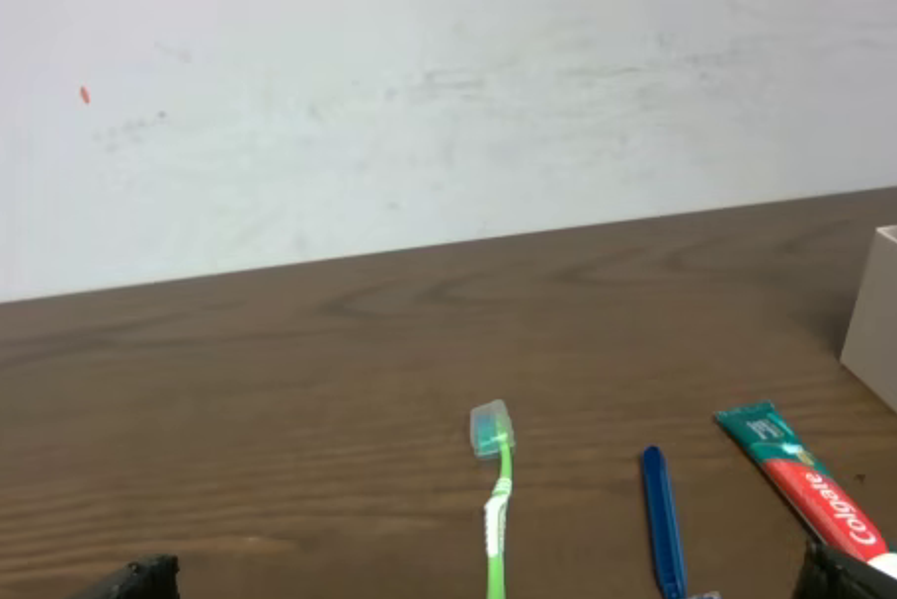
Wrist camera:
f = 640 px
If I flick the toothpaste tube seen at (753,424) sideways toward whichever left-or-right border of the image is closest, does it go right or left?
right
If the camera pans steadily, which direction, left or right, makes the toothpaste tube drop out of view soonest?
left
